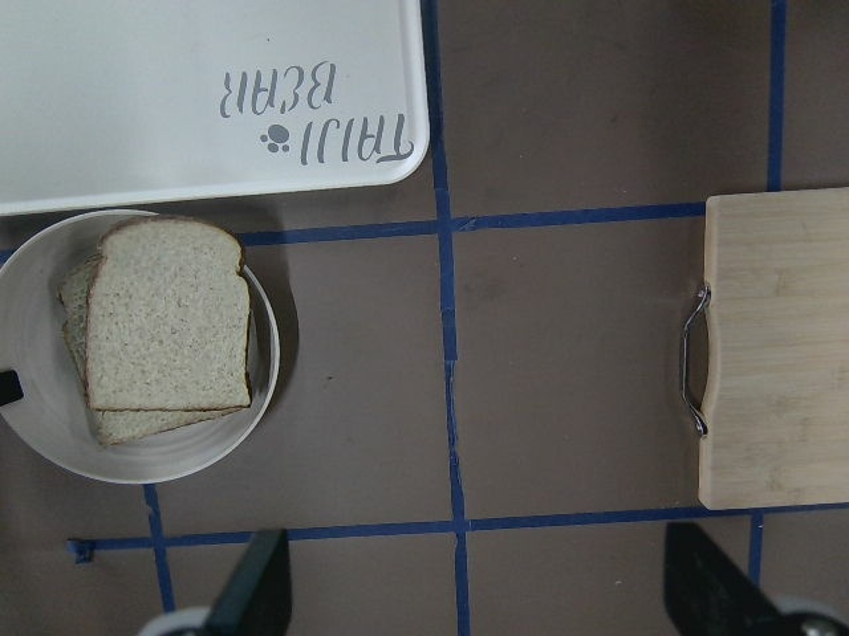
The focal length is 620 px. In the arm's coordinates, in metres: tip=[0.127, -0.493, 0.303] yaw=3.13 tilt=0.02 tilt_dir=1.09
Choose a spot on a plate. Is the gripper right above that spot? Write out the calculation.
Plate: pixel (51, 416)
Where the gripper would land: (448, 341)
Error right in the picture ≈ -0.298 m
Error up in the picture ≈ -0.049 m
Picture right, in the arm's axes = (cos(yaw), sin(yaw)) = (cos(3.13), sin(3.13)) = (-1.000, 0.012)
Picture up, in the arm's axes = (-sin(yaw), cos(yaw)) = (-0.012, -1.000)
Move = error right * picture right + error up * picture up = -0.298 * (-1.000, 0.012) + (-0.049) * (-0.012, -1.000) = (0.299, 0.045) m
Target = tip + move = (0.127, -0.493) + (0.299, 0.045) = (0.426, -0.448) m
Length of the move = sqrt(0.299^2 + 0.045^2) = 0.302 m
Lined up (within 0.02 m)? 0.302 >= 0.02, so no
